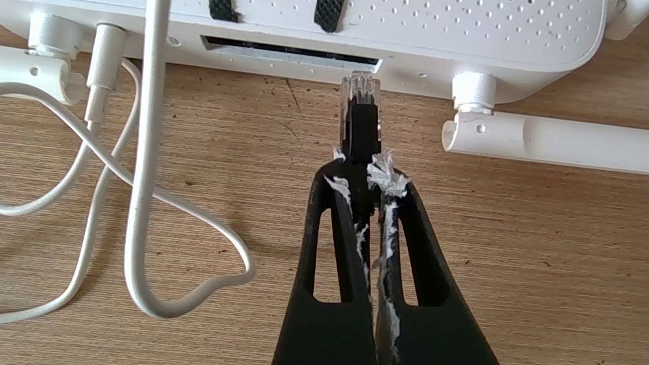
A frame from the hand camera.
At which pixel can you see a router, and how far away, in centimetres? Don't guess: give "skip" if it isn't shown.
[428, 8], 13.1 centimetres
